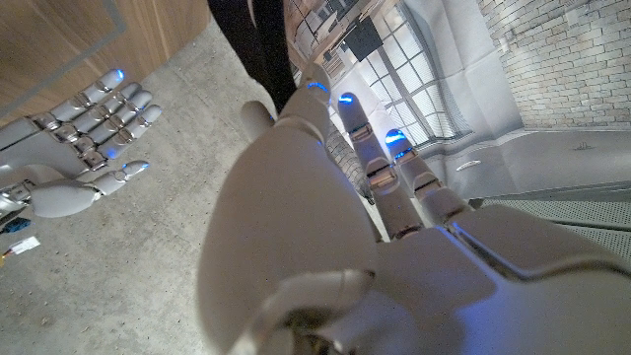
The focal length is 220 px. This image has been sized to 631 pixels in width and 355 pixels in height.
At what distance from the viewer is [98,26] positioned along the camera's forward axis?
1.300ft

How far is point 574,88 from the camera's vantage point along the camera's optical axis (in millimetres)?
320

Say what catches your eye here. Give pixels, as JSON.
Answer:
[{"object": "strap", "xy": [259, 44]}]

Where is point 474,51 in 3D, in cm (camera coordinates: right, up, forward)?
(25.2, 20.0, 34.9)

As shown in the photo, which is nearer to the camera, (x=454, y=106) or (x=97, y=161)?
(x=97, y=161)

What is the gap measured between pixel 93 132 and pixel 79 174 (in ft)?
0.170

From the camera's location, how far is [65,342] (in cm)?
57.8

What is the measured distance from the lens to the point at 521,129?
0.404 m

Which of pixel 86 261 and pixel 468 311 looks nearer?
pixel 468 311

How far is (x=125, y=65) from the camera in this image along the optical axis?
527mm

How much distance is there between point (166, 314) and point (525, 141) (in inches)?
39.38

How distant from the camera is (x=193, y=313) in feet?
2.318

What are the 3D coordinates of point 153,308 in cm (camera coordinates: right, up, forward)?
(-49.3, -33.3, 66.1)

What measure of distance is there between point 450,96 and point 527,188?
0.903 feet

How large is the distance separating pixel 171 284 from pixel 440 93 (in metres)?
0.861

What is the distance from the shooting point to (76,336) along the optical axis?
588mm

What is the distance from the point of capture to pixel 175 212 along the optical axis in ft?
2.203

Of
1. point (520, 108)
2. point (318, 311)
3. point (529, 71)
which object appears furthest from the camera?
point (520, 108)
